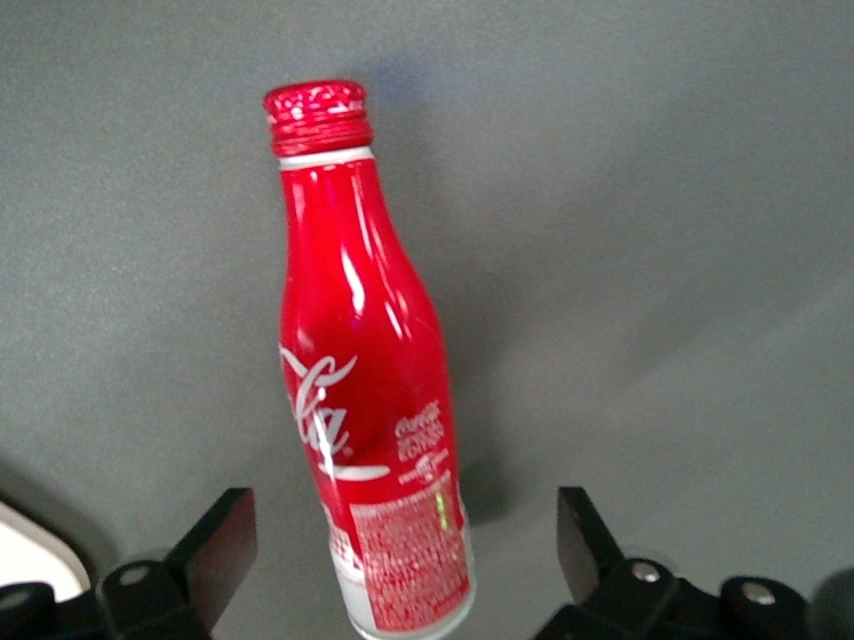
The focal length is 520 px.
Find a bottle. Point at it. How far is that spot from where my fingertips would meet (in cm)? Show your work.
Where the fingertips would meet: at (400, 497), depth ≈ 15.5 cm
Bottle: at (360, 336), depth ≈ 12.8 cm
Ahead = object depth - fingertip depth = 12.8 - 15.5 = -2.7 cm
Right of the fingertips ≈ -0.8 cm
Down from the fingertips ≈ -4.9 cm
Straight-line distance = sqrt(ahead^2 + right^2 + down^2) = sqrt((-2.7)^2 + (-0.8)^2 + (-4.9)^2) = 5.7 cm
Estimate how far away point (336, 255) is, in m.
0.126
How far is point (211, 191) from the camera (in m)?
0.170
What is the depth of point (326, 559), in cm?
22.1
